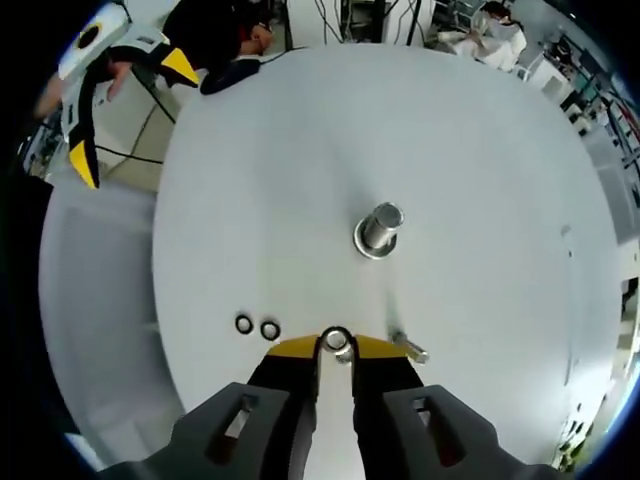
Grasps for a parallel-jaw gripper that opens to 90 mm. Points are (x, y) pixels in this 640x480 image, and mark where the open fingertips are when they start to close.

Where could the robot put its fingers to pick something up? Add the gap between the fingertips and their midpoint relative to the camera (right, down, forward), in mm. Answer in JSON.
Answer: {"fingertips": [[354, 264], [400, 201]], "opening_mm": 60, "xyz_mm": [37, -10, 148]}

